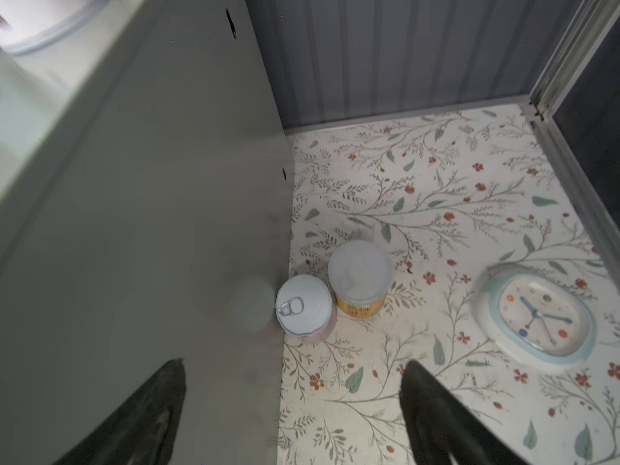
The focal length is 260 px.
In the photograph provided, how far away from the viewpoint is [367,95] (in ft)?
1.816

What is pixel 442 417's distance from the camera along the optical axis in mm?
77

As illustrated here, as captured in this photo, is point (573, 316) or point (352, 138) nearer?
point (573, 316)

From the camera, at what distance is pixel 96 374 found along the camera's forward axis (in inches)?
3.98

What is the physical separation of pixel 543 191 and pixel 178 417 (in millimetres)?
533

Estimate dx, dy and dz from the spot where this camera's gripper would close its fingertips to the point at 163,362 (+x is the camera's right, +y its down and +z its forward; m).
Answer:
(-0.072, 0.018, 0.043)

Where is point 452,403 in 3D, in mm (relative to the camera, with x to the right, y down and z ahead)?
(39, 45, 76)

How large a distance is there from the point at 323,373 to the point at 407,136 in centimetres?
42.6

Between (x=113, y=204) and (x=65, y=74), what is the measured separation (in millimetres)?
60

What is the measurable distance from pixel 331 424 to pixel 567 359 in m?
0.262

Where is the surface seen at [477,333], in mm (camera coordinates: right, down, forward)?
(210, 119, 348)

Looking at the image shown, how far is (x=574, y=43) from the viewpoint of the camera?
45.2 centimetres

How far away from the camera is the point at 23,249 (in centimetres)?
7.8

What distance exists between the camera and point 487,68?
1.654 ft

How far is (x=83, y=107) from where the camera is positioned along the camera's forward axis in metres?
0.100

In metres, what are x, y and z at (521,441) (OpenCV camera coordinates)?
(0.222, 0.206, 0.297)

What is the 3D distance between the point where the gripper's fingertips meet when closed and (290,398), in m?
0.295

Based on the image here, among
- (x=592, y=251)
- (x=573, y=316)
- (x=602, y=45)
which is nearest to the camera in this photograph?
(x=573, y=316)

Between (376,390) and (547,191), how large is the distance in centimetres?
37.8

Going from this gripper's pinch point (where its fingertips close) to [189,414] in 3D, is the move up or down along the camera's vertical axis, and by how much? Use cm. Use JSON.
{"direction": "down", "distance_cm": 5.6}

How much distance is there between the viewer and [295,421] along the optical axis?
13.11 inches

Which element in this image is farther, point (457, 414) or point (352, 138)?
point (352, 138)

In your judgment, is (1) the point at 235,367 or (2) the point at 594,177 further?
(2) the point at 594,177

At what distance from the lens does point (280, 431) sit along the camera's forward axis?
0.330m

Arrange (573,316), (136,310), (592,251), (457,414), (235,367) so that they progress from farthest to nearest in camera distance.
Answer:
(592,251), (573,316), (235,367), (136,310), (457,414)

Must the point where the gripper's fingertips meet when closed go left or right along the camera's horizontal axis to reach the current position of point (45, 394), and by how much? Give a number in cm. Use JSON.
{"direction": "left", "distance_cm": 8.1}

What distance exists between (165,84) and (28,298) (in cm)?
12.7
